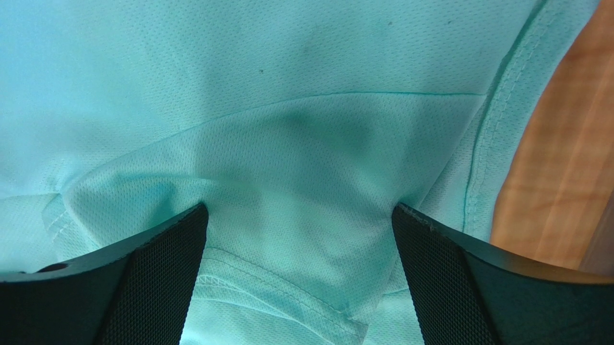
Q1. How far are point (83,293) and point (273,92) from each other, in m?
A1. Approximately 0.095 metres.

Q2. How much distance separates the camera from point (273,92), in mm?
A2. 131 millimetres.

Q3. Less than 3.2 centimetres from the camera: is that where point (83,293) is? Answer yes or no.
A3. No.

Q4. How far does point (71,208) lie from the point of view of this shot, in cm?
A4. The camera is 15.0 centimetres from point (71,208).

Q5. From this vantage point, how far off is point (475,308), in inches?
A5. Its depth is about 3.0 inches.

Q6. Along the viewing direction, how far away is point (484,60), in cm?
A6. 12.1 centimetres from the camera.

